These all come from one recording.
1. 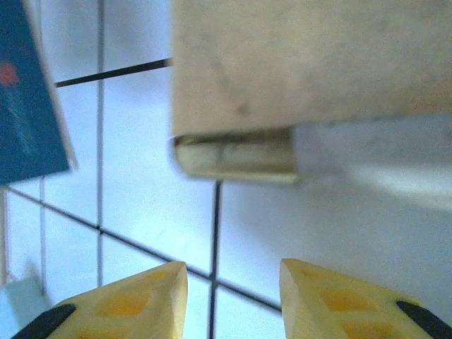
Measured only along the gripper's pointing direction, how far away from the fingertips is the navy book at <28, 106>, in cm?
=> 3.2
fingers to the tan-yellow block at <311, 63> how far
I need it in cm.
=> 7.2
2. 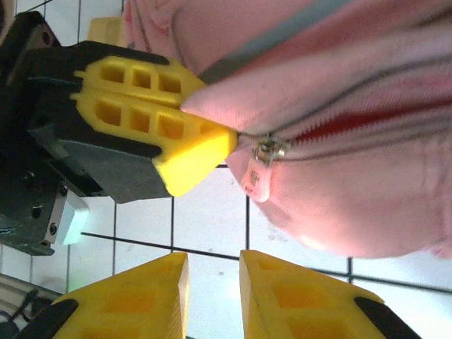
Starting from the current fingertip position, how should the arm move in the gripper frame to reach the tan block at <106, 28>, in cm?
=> 13.6 left, then 4.3 up, then 36.6 forward
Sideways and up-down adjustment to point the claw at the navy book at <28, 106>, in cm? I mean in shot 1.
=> 7.4 left, then 4.9 up
